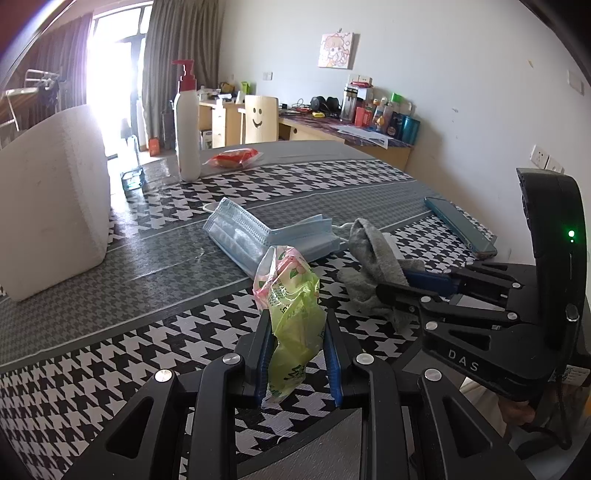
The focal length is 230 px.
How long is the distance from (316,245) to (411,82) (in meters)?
1.253

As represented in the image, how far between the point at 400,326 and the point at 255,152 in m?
0.363

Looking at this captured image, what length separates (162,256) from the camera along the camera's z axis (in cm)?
19.3

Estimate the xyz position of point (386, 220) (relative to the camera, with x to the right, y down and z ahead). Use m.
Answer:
(0.124, -0.050, 0.295)

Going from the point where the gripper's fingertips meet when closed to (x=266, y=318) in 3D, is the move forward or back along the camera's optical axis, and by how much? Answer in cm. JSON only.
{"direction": "back", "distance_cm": 2.5}

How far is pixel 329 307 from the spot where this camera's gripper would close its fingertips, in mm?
53

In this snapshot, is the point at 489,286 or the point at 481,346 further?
the point at 489,286

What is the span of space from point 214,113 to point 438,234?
1997 millimetres

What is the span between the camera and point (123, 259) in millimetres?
182

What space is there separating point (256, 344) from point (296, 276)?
0.048 meters

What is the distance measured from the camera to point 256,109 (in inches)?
39.65

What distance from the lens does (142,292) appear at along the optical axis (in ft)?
0.525

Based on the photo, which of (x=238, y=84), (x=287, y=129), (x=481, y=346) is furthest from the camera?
(x=238, y=84)

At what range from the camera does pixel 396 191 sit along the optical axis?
1.272 ft

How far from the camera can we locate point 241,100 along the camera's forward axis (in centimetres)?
148.7

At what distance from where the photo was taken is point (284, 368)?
9.4 cm

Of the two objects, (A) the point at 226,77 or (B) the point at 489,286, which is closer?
(B) the point at 489,286

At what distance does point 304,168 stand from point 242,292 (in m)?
0.297

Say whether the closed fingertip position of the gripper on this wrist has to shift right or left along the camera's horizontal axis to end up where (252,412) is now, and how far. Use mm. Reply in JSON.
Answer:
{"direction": "left", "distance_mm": 27}

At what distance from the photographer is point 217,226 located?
0.205 meters

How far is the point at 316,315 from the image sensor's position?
106 mm

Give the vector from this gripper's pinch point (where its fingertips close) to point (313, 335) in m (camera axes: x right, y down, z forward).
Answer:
(0.008, 0.002, -0.027)

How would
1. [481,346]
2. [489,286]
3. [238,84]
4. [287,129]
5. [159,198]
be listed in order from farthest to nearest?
[238,84], [287,129], [159,198], [489,286], [481,346]

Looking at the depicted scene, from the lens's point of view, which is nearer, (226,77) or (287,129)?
(287,129)

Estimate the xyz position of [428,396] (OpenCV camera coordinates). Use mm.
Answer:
(43, 46, 55)

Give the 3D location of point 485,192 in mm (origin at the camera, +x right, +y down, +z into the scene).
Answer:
(886, -305, 770)
